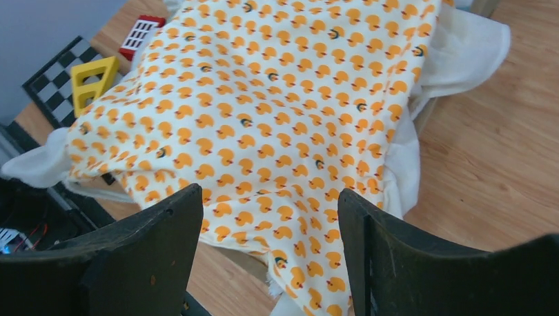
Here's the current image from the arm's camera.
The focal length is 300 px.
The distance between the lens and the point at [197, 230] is 6 inches.
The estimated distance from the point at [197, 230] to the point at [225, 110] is 7 inches.
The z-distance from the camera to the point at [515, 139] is 16 inches.
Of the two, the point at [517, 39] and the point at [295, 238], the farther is the point at [517, 39].
